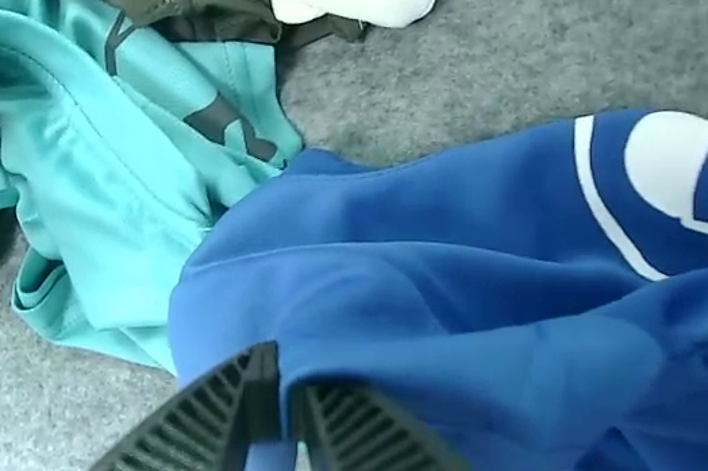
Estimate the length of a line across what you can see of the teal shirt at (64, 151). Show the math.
True size: about 12.0 cm
Opposite edges: (17, 311), (107, 6)
Size in the image = sqrt((107 - 17)^2 + (311 - 6)^2) = 318 px
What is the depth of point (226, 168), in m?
0.204
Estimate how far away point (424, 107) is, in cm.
23.5
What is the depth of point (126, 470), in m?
0.092
